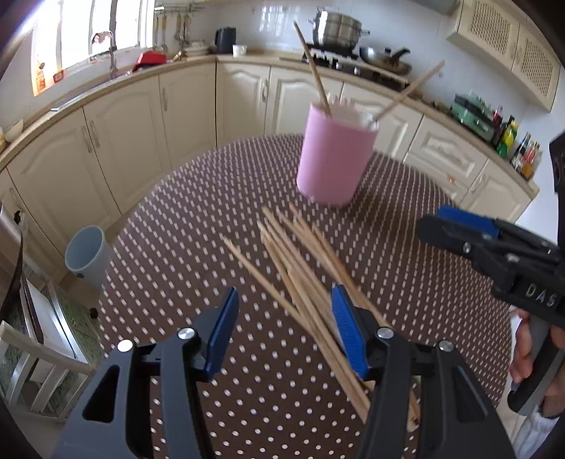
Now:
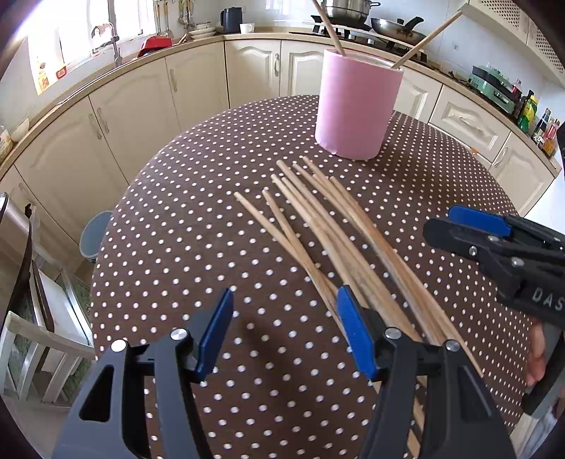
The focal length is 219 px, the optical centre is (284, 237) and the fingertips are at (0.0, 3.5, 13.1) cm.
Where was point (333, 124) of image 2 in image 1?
[312, 175]
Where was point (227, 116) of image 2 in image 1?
[218, 156]
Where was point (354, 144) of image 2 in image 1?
[330, 192]
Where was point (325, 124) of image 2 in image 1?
[305, 174]
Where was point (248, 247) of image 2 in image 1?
[239, 286]
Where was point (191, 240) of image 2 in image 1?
[190, 276]
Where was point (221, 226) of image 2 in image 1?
[215, 266]
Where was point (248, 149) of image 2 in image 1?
[237, 193]
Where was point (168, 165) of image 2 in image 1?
[166, 204]
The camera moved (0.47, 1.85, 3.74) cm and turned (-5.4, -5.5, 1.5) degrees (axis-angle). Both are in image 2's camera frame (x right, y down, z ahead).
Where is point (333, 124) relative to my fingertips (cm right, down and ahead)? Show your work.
Match in image 1: (312, 175)
Lens distortion: too large to triangulate
Depth ≈ 19.5 cm
Right of the camera ≈ 4.9 cm
Down from the camera ≈ -11.3 cm
Offset = (right, down, depth) - fingertips = (4.9, -11.3, 19.5) - (0.0, 3.5, 13.1) = (4.9, -14.8, 6.4) cm
Would the fingertips close on that exact spot? no
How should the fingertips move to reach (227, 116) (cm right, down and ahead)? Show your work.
Match in image 1: (218, 156)
Lens distortion: too large to triangulate
Depth ≈ 26.8 cm
Right of the camera ≈ -8.1 cm
Down from the camera ≈ -17.1 cm
Offset = (right, down, depth) - fingertips = (-8.1, -17.1, 26.8) - (0.0, 3.5, 13.1) = (-8.1, -20.6, 13.7) cm
Would the fingertips close on that exact spot? no
